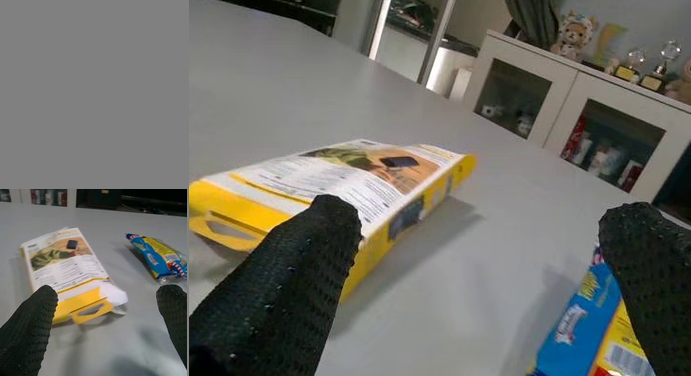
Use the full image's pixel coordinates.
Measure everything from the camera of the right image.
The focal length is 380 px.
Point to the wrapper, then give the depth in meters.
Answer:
(607, 339), 0.201 meters

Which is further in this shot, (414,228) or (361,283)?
(414,228)

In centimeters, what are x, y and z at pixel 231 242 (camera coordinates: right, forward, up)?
(-10.2, 19.2, -2.7)

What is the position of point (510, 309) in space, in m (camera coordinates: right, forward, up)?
(0.047, 0.252, -0.080)

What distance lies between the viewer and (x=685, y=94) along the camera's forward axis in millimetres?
1153

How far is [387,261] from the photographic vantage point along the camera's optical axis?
0.25m

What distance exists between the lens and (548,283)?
0.973 ft

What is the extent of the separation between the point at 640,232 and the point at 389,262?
0.19m

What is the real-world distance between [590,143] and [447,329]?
104.7 cm

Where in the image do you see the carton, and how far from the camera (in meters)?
(334,182), 0.234 meters

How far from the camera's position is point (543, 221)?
397 millimetres

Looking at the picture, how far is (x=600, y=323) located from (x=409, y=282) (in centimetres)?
11.5

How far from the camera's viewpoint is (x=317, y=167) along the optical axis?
252mm

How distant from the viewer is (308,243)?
7.4 cm

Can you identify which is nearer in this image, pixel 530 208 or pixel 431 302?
pixel 431 302

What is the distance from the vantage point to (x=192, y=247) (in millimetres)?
210

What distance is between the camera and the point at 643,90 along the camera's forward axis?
983 mm

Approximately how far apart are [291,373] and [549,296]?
24.4cm

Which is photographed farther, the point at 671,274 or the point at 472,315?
the point at 472,315
